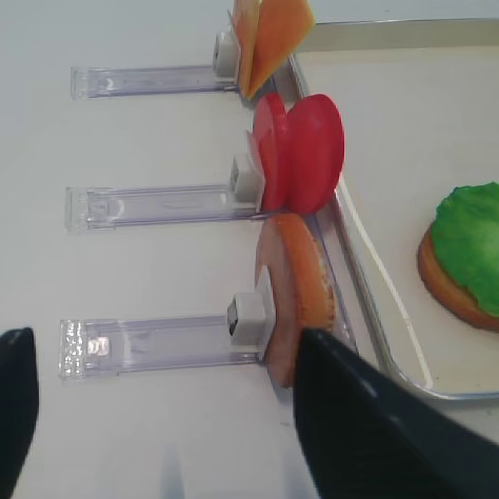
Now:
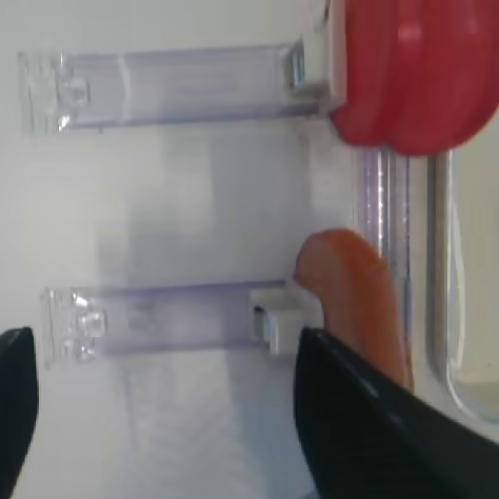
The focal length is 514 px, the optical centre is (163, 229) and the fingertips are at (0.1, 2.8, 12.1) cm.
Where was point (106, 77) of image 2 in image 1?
[120, 201]
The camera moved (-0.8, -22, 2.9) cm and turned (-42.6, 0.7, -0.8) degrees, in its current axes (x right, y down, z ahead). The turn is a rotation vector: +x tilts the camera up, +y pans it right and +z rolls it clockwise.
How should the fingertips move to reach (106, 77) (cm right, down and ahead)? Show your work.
Match in image 1: (120, 201)
Lens distortion: small
Corrected for the turn = (120, 201) rotated by (42.6, -0.7, 0.8) degrees = (98, -300)
Disparity in y = -300 - 77 = -377 px
Pixels from centre = -300 - 229 = -529 px
Depth = (focal length * move down - pixels from centre * move ahead) / disparity = (514 * (-22) - (-529) * 2.9) / (-377) = (-11308 - (-1534.1)) / (-377) = -9773.9 / (-377) = 25.9 cm
Right of the camera = (x - centre x) * depth / focal length = (106 - 163) * 25.9 / 514 = -2.9 cm
Down from the camera = (y - centre y) * depth / focal length = (77 - 229) * 25.9 / 514 = -7.7 cm
Offset = (right, down, depth) - fingertips = (-2.9, -7.7, 25.9) - (0.1, 2.8, 12.1) = (-3.0, -10.5, 13.8) cm
Between the fingers? no
